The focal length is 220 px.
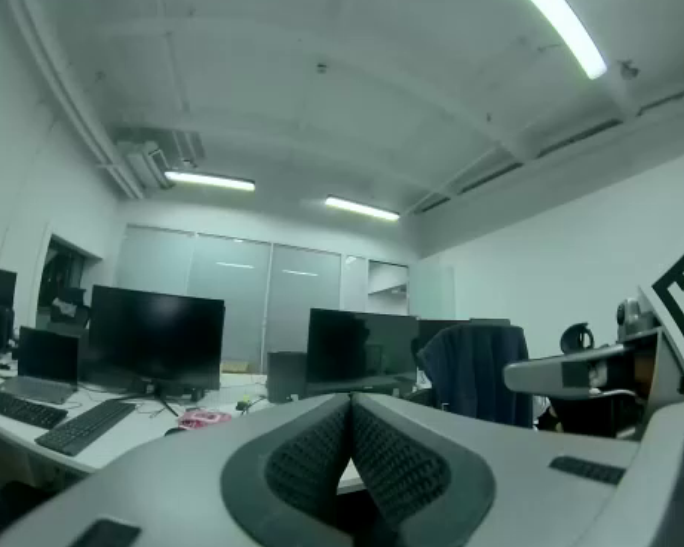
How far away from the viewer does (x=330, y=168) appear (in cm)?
386.4

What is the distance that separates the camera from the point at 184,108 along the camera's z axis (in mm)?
2350

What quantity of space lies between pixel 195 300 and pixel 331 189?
13.316 ft

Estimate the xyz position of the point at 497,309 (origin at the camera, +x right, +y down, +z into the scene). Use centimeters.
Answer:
(230.4, 51.5, 290.2)

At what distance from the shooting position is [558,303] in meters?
2.091

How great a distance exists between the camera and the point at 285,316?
11.750 feet

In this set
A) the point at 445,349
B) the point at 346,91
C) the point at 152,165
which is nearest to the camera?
the point at 445,349

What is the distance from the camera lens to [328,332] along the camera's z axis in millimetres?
1005

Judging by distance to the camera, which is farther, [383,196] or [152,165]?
[383,196]

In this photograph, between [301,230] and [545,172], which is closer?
[545,172]

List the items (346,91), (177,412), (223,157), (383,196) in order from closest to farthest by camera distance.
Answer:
(177,412)
(346,91)
(223,157)
(383,196)

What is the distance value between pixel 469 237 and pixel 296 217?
10.412 feet

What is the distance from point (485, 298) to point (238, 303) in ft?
12.759

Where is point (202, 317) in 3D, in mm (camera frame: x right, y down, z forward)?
(-574, 179, 837)

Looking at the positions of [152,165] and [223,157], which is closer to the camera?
[152,165]

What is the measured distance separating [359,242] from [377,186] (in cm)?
118.6

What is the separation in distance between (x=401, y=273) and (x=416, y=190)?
176.8 centimetres

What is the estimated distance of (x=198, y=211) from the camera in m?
3.443

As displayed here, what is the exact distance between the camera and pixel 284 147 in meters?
3.344

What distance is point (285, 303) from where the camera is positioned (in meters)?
3.634

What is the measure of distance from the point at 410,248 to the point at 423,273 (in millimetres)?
730

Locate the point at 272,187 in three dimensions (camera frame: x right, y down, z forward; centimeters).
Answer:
(-130.4, -161.4, 400.7)

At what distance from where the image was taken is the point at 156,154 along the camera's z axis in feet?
8.580
